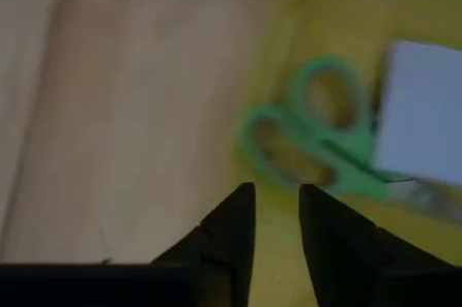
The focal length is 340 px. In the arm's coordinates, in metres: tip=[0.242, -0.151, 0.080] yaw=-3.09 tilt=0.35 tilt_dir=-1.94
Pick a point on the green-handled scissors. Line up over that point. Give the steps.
Green-handled scissors: at (341, 146)
Spot straight below the gripper: (247, 171)
Offset right in the picture: about 0.051 m
Offset up in the picture: about 0.014 m
Picture right, in the arm's axes = (cos(yaw), sin(yaw)) = (cos(-3.09), sin(-3.09)) = (-0.999, -0.052)
Picture up, in the arm's axes = (-sin(yaw), cos(yaw)) = (0.052, -0.999)
Move = offset right * picture right + offset up * picture up = 0.051 * (-0.999, -0.052) + 0.014 * (0.052, -0.999) = (-0.050, -0.017) m
Goal = tip + move = (0.242, -0.151) + (-0.050, -0.017) = (0.192, -0.168) m
Distance to move = sqrt((-0.050)^2 + (-0.017)^2) = 0.053 m
Already lined up (within 0.02 m)? 0.053 >= 0.02, so no
